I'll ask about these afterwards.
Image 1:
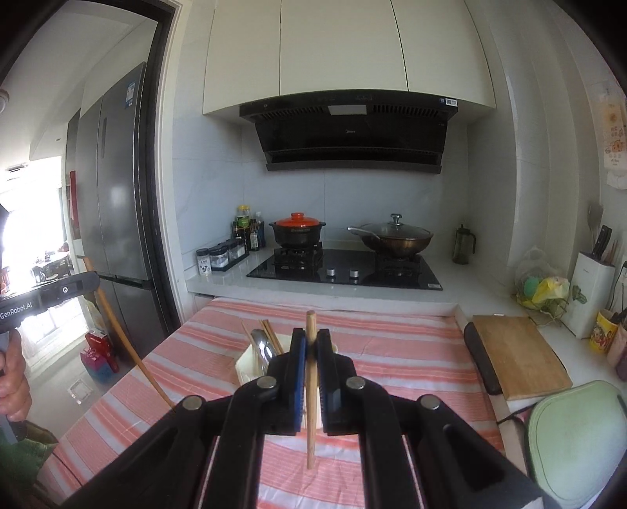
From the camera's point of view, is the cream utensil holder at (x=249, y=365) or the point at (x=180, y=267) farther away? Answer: the point at (x=180, y=267)
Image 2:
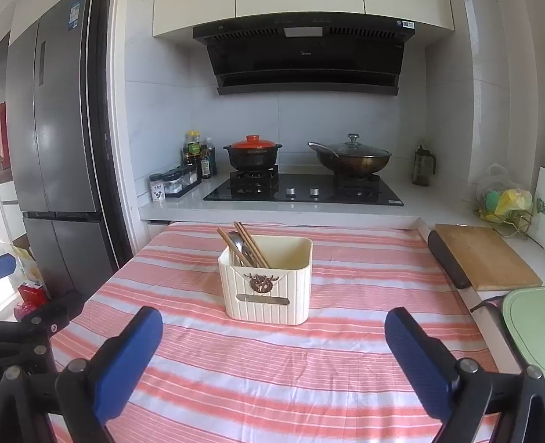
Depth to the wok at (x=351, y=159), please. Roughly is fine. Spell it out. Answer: nine hundred sixty-two millimetres
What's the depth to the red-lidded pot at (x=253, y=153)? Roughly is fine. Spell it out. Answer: one thousand eighty-three millimetres
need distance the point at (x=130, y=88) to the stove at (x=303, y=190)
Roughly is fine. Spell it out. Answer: eight hundred thirteen millimetres
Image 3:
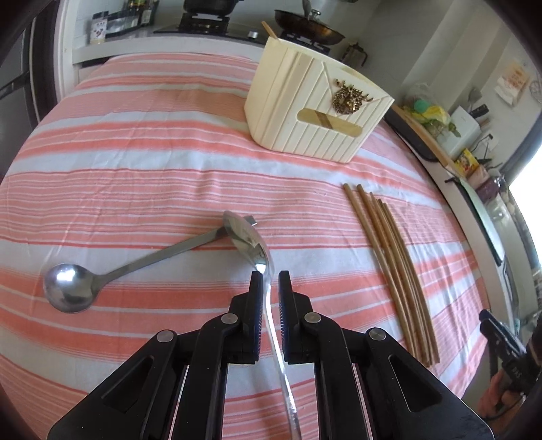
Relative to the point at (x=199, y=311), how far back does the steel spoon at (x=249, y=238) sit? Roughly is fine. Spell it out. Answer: twenty-eight millimetres
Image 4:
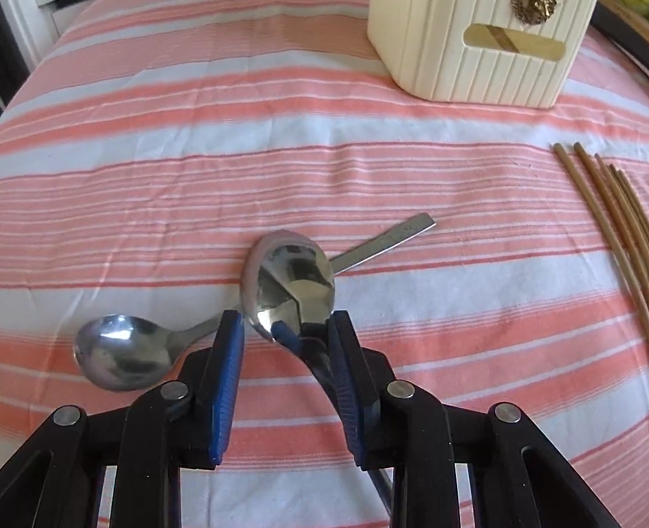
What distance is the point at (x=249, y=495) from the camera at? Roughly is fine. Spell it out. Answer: one hundred fifteen millimetres
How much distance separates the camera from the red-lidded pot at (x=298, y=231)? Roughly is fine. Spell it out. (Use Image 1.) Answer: nine hundred ninety-six millimetres
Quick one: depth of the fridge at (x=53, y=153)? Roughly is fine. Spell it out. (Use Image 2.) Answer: nine hundred five millimetres
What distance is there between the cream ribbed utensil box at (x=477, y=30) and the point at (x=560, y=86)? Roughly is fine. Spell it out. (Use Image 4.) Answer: one hundred nine millimetres
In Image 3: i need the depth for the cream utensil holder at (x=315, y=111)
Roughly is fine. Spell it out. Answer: two hundred seven millimetres
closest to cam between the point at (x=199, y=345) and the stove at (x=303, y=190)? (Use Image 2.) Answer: the point at (x=199, y=345)
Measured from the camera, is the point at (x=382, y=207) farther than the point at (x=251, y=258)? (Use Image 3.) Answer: yes
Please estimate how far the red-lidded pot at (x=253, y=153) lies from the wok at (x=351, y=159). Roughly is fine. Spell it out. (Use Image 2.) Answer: three hundred ninety-eight millimetres
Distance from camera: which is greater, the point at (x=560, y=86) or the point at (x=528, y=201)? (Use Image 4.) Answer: the point at (x=560, y=86)
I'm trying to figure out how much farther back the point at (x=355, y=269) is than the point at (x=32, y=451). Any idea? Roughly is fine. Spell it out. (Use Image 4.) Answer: one hundred nineteen millimetres
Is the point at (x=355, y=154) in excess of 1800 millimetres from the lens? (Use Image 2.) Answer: no
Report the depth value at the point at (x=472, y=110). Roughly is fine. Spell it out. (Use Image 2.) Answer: seven hundred twenty-seven millimetres
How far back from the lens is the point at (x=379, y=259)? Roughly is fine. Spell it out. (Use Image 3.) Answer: two hundred five millimetres
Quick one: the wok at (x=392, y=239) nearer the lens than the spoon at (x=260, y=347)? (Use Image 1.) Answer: no
